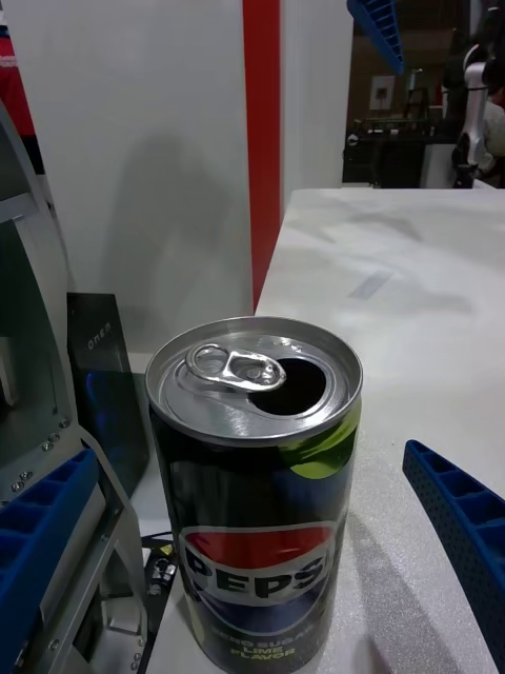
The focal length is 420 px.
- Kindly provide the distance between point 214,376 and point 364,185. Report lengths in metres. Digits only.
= 2.880
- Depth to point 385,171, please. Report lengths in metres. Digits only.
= 2.426
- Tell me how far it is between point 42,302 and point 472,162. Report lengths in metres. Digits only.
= 2.404
